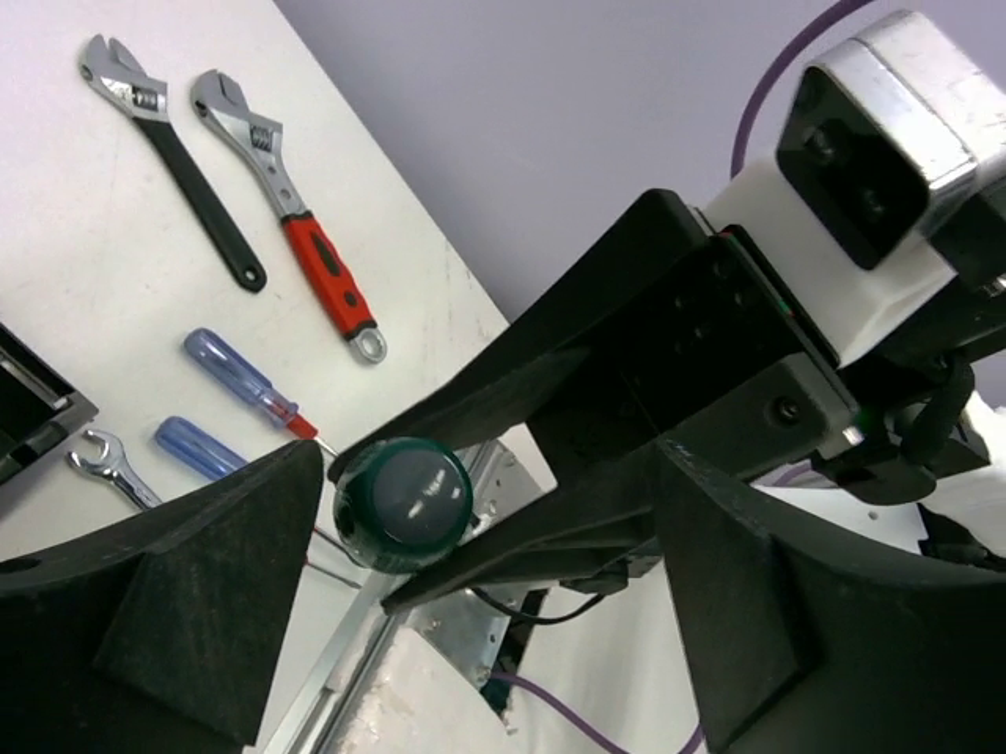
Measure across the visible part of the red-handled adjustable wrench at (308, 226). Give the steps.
Actual size ≈ 24.3 cm
Edges: (209, 71), (386, 346)
Apparent size = √((386 - 209)² + (346 - 71)²) = 327 px
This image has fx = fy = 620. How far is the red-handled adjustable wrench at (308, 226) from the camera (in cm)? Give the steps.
Depth = focal length · actual size / apparent size = 620 · 24.3 / 327 = 46.1 cm
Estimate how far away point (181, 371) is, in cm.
37.5
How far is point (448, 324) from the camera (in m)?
0.60
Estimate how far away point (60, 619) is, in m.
0.06
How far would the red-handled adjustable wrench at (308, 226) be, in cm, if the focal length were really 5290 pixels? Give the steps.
Depth = focal length · actual size / apparent size = 5290 · 24.3 / 327 = 393.1 cm
